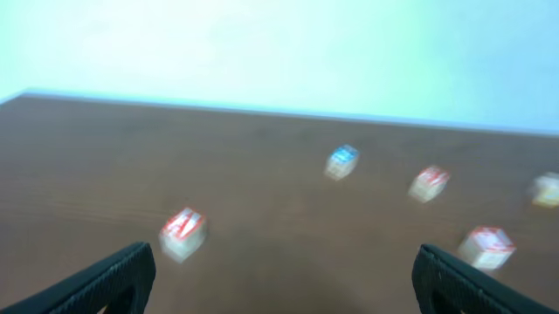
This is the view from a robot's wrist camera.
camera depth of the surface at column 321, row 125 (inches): 23
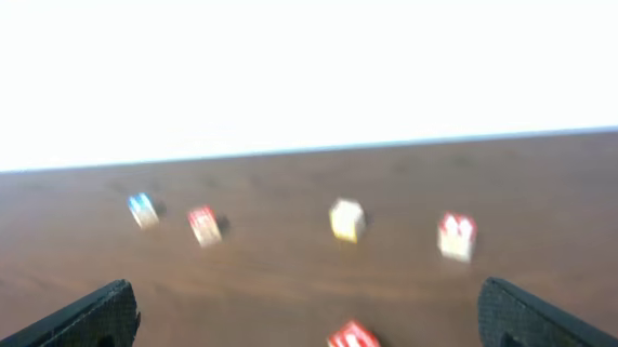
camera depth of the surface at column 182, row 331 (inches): 14
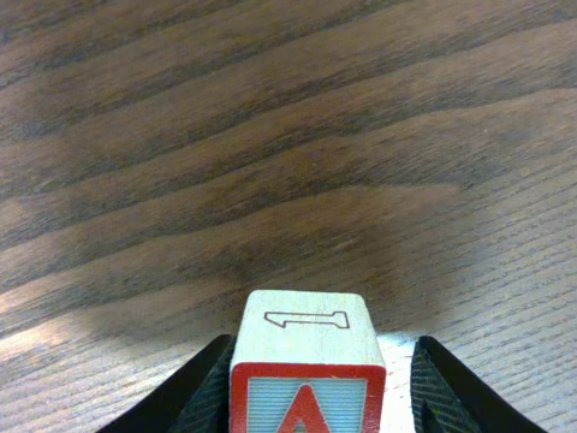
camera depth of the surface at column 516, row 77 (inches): 3
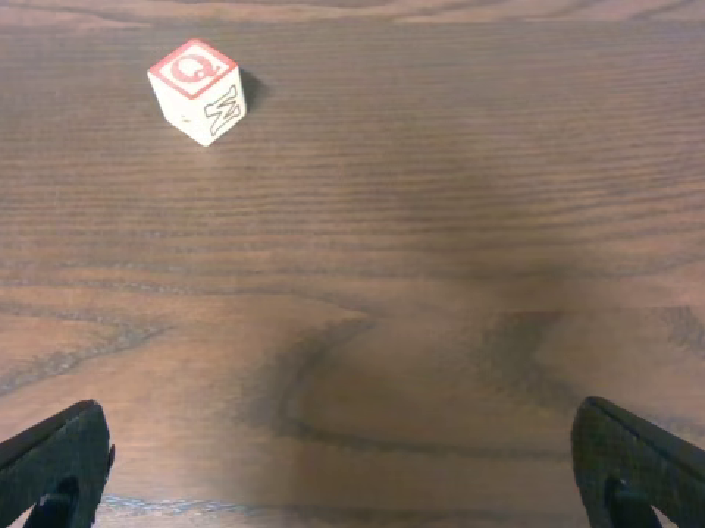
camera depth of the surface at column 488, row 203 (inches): 9
